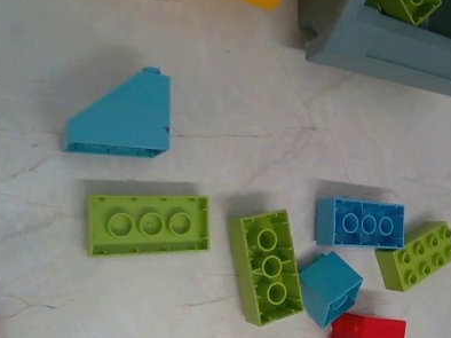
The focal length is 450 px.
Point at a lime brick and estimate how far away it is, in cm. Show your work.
Location: (427, 250)
Edge pixels: (406, 238), (427, 275)
Apparent size = sqrt((427 - 406)**2 + (275 - 238)**2) = 43 px
True size ~ 3.3 cm
Distance from the camera = focal length * true size / apparent size = 450 * 3.3 / 43 = 34.5 cm
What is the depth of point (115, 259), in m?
0.24
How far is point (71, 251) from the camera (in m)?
0.23
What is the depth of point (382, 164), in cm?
34.6
